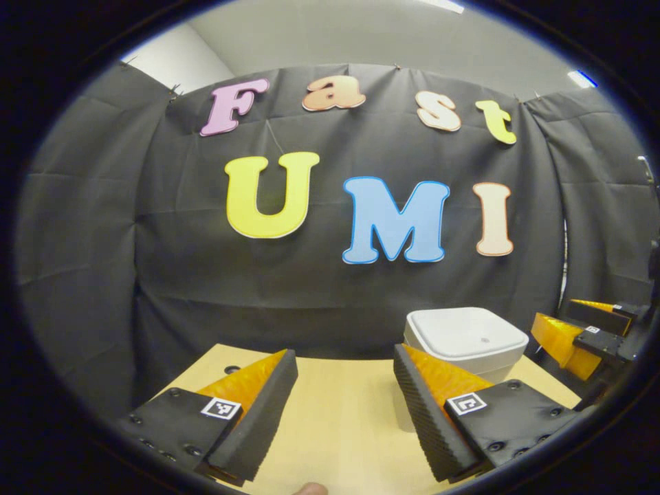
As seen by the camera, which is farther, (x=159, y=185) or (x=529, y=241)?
(x=159, y=185)

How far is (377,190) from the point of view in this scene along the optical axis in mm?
696

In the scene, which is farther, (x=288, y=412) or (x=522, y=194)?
(x=522, y=194)

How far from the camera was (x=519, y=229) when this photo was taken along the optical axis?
0.627 m

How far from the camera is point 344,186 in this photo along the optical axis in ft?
2.329

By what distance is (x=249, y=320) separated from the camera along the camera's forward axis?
2.365 feet

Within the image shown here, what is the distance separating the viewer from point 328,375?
57.6 centimetres

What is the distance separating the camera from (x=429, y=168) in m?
0.673

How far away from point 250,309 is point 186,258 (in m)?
0.338

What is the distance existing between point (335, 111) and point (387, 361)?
1065mm

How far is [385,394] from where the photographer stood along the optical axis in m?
0.468

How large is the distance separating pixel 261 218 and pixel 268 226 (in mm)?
42

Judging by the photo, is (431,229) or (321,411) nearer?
(321,411)

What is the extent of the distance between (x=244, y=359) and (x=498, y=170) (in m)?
1.212

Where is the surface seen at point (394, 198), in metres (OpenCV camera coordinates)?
(0.210, -0.185, 0.684)

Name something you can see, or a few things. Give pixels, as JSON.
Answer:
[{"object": "bin", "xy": [465, 343]}]

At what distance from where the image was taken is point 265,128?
729 millimetres

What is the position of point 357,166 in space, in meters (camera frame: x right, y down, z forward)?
(0.093, -0.317, 0.702)
